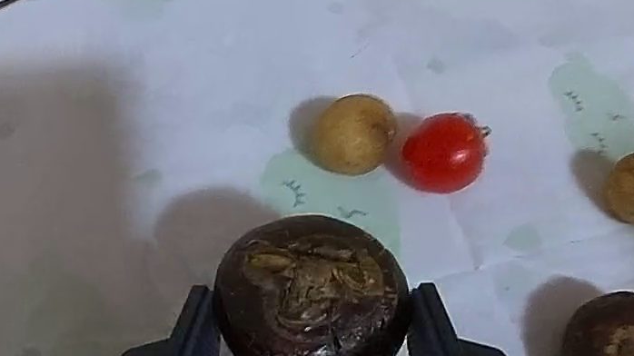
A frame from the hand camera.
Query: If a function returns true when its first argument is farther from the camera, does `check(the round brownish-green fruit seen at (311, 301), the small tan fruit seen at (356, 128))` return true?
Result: No.
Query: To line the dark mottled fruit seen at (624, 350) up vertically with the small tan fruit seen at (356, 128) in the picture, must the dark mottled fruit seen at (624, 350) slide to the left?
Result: Yes.
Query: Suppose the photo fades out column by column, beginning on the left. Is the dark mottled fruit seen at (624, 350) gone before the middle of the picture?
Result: No.
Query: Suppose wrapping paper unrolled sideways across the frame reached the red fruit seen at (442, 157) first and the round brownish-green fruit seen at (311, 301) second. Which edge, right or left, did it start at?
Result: Right.
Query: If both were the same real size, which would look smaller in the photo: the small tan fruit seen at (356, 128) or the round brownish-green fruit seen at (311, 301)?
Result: The small tan fruit.
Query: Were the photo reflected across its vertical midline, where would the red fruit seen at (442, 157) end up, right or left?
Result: Left.
